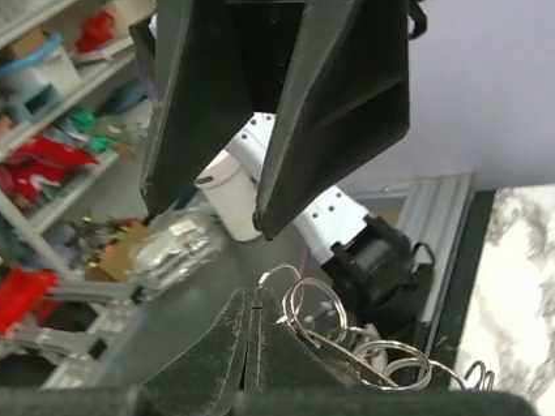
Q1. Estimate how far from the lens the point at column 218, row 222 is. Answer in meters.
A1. 0.968 m

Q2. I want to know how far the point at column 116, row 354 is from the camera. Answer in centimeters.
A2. 79.8 cm

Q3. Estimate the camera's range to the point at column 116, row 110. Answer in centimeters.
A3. 269.2 cm

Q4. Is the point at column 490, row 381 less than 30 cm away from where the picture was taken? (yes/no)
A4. no

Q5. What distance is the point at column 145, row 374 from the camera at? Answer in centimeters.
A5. 73.1 cm

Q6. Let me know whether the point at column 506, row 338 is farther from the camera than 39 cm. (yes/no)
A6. yes

